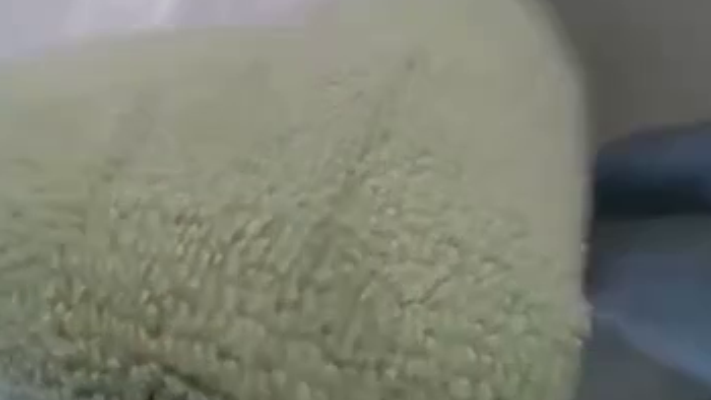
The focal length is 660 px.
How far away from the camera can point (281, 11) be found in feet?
1.435

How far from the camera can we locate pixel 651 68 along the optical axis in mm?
1661

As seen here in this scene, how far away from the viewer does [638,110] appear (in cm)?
164.5

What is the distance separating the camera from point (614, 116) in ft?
5.294

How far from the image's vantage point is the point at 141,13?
39.9cm

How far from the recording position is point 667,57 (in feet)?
5.519
